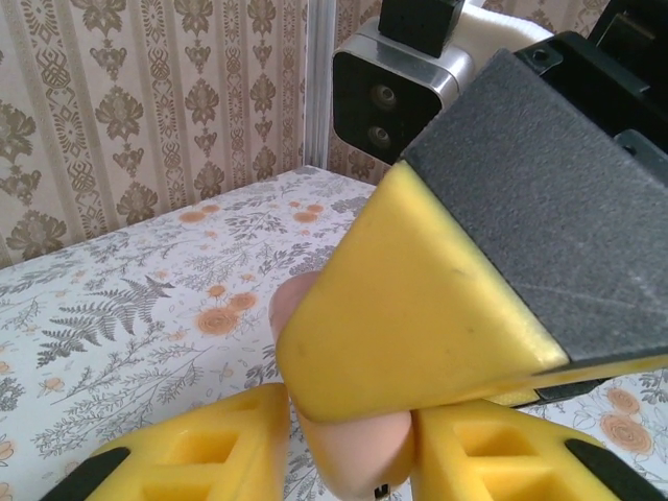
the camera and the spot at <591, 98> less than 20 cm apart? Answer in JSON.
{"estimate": true}
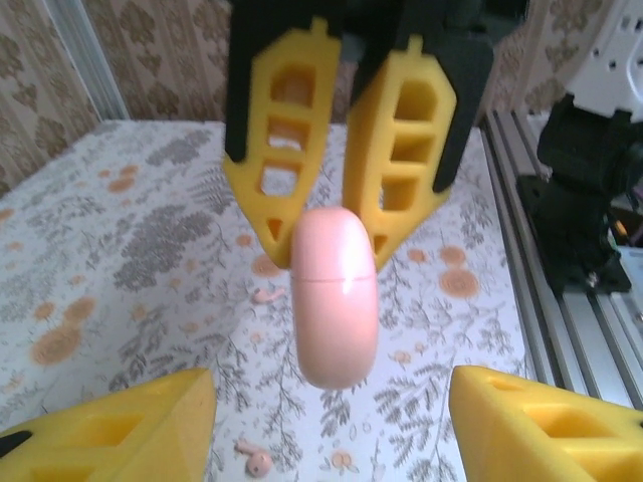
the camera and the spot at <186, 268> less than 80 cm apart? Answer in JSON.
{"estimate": true}
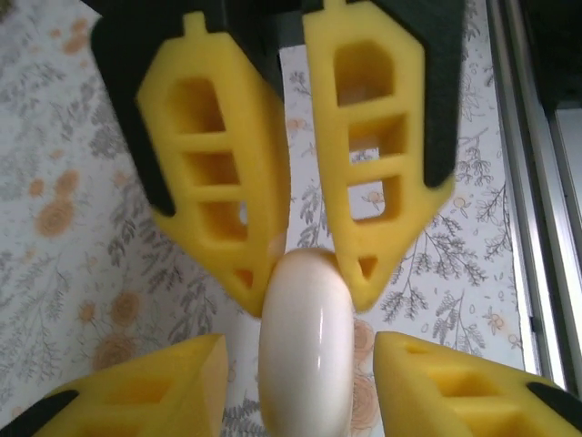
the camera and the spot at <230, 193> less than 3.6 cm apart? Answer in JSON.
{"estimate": false}
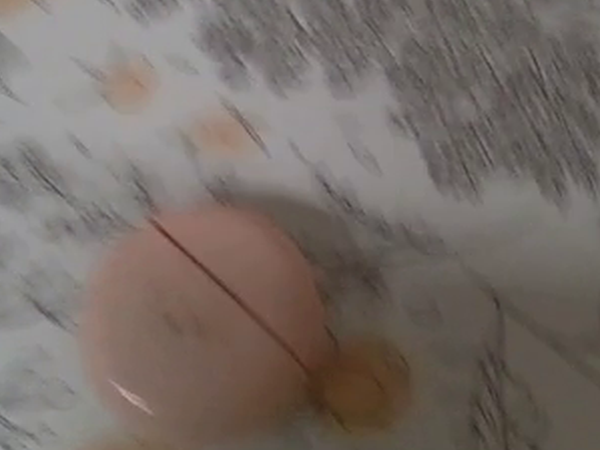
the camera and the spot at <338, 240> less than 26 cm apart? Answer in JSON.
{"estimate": true}
